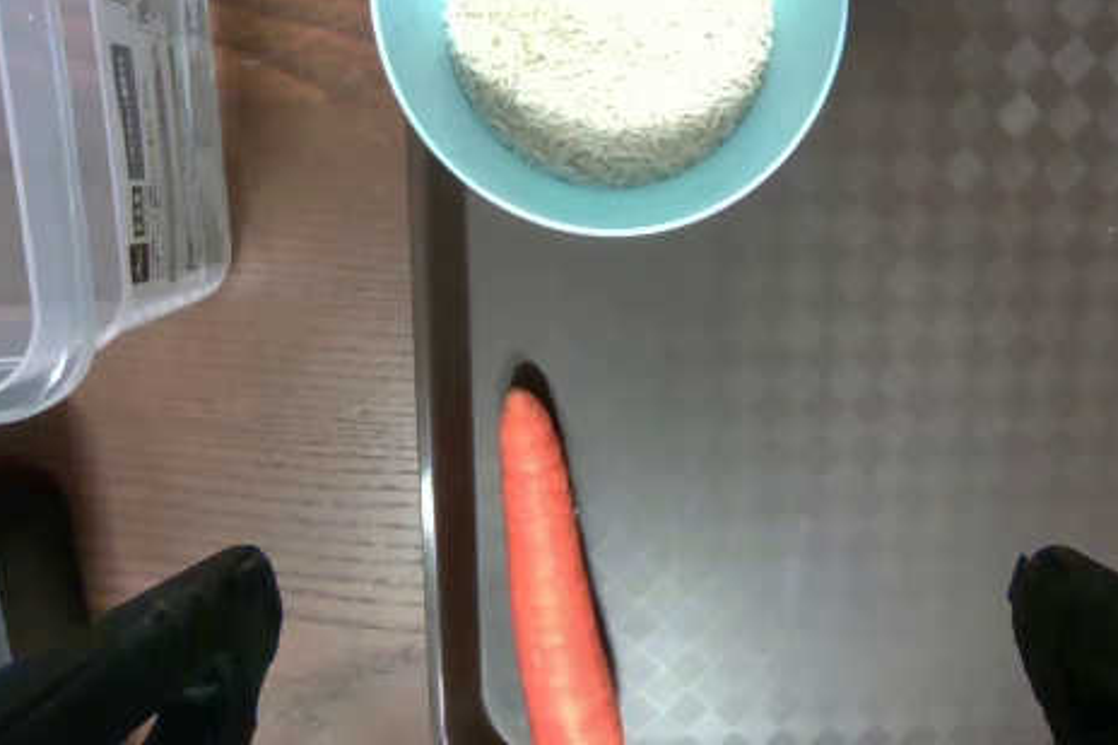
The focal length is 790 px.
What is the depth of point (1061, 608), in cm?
8.7
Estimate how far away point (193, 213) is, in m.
0.21
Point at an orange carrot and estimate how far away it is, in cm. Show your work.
Position in the image: (562, 661)
Edges: (508, 578), (581, 563)
Span in the image = sqrt((581 - 508)^2 + (578 - 563)^2) = 75 px
Physical span: about 2.4 cm
Depth = focal length * physical span / span in the image = 790 * 2.4 / 75 = 25.3 cm
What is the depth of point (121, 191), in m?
0.17
